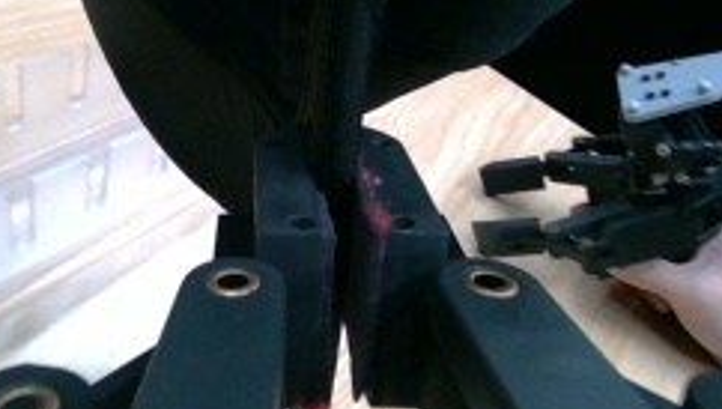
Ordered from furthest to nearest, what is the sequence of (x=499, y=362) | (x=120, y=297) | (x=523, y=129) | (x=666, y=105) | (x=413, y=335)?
(x=523, y=129)
(x=666, y=105)
(x=120, y=297)
(x=413, y=335)
(x=499, y=362)

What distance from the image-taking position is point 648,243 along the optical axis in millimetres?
377

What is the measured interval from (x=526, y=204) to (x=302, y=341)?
0.415 meters

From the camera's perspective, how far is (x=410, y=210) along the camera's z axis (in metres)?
0.085

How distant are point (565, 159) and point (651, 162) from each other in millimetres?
74

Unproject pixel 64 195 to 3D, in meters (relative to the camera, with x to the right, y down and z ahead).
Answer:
(-0.126, -0.003, 0.261)

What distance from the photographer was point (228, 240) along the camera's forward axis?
90mm

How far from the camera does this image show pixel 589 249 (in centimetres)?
37.1

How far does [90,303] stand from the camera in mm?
285

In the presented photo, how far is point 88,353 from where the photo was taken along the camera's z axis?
0.883 ft

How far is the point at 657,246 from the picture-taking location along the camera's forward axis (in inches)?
14.91

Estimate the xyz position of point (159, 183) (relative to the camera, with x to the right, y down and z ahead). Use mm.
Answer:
(-104, -10, 325)

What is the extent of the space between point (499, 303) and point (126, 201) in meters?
0.271

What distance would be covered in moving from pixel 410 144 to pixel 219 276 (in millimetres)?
410

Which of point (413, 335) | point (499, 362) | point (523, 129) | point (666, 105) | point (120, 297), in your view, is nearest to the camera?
point (499, 362)

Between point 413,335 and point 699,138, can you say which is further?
point 699,138

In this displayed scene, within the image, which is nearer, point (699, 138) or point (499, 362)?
point (499, 362)

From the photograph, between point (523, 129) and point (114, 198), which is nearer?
point (114, 198)

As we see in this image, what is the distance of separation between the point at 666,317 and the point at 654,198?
0.110 m

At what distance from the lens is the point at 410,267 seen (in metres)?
0.081

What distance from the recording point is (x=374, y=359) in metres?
0.086

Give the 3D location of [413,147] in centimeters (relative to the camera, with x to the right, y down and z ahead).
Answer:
(3.6, -4.1, 47.4)
